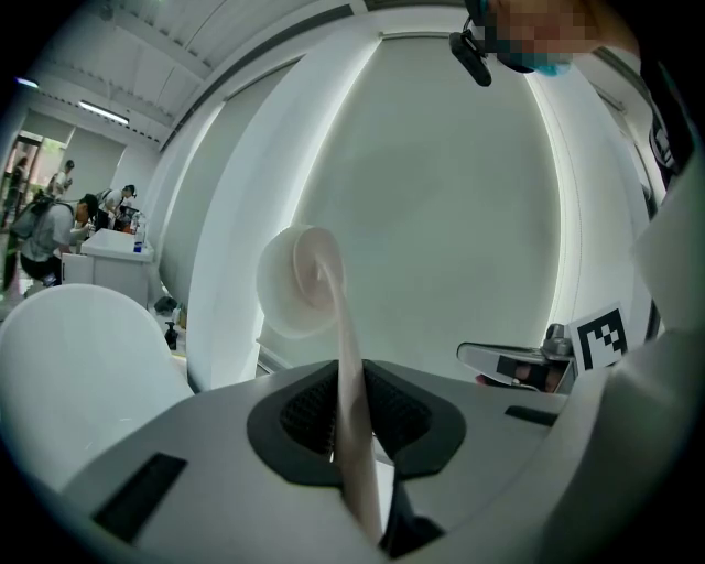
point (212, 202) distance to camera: 438 millimeters
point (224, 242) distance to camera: 421 millimeters
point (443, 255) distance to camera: 368 millimeters
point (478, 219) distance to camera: 339 millimeters
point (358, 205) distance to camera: 449 millimeters
